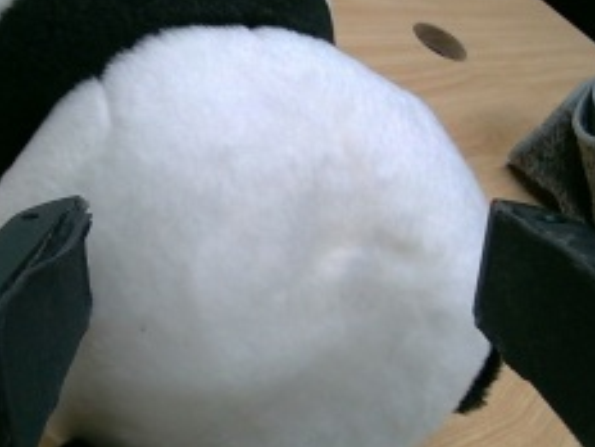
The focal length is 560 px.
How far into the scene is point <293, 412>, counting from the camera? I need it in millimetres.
130 mm.
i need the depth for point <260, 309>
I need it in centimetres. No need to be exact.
12 cm.
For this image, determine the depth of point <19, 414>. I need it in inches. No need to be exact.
3 in.
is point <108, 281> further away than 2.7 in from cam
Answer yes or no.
Yes.
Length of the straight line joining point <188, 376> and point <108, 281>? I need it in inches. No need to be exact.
1 in.
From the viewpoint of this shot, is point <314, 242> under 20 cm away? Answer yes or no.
Yes.
